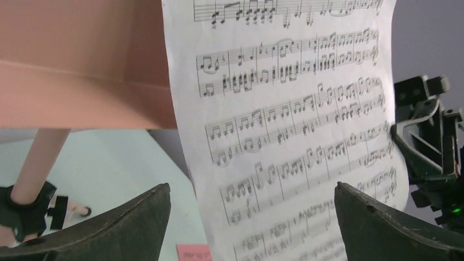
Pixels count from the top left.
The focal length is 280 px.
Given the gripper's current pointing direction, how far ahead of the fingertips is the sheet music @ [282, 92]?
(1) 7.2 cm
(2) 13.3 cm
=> 1
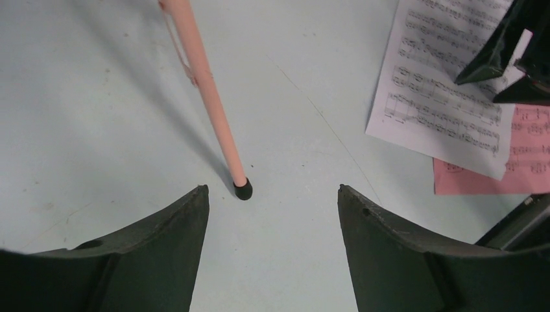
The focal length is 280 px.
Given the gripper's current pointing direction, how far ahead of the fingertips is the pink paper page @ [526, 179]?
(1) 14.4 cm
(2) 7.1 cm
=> 1
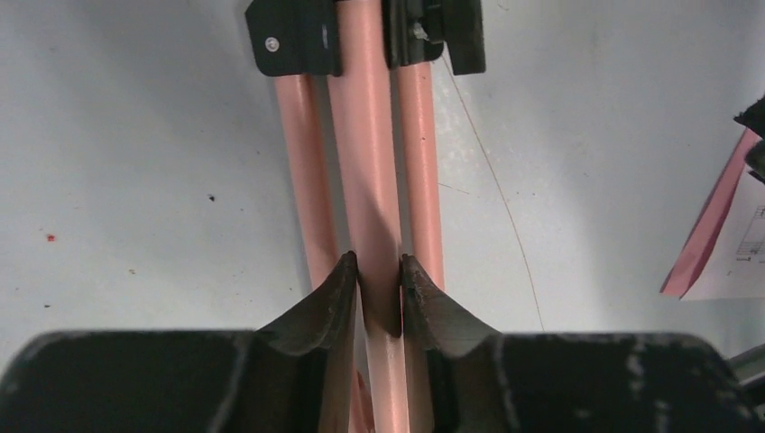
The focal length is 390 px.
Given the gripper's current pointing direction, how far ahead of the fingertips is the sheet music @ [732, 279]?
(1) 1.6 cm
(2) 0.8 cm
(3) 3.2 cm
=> 3
